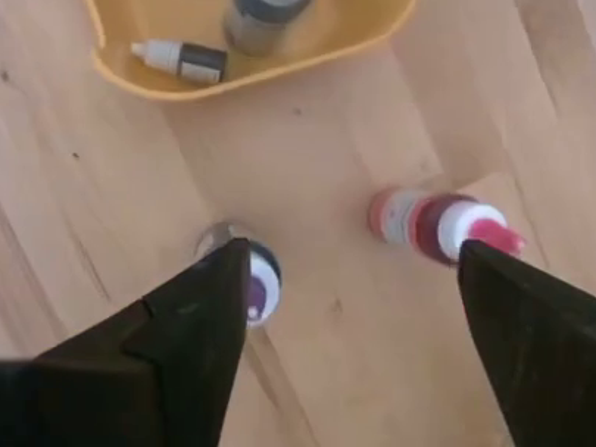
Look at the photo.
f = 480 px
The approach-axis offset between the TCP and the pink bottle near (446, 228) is 9 centimetres.
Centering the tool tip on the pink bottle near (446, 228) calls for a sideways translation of 4 centimetres to the right.
